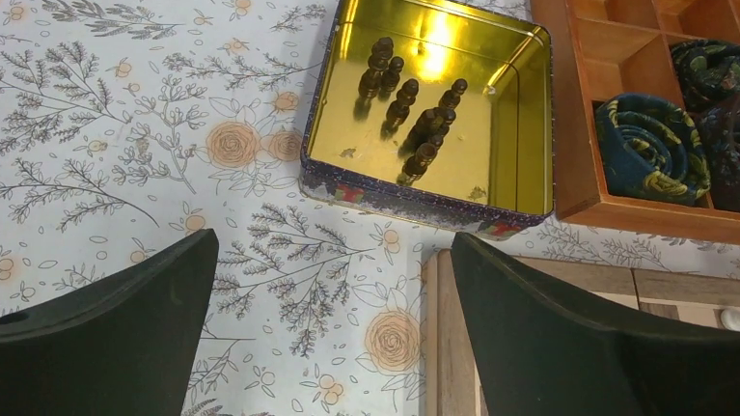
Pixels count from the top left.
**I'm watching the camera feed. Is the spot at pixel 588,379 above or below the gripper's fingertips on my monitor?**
Below.

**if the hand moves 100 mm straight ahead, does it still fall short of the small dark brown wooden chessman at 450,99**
Yes.

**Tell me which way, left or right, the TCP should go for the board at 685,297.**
Right.

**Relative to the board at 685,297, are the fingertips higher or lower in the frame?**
Higher.

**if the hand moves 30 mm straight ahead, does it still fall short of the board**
Yes.

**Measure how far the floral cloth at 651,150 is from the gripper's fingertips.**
298 mm.

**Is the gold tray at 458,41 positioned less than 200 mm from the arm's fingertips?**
No.

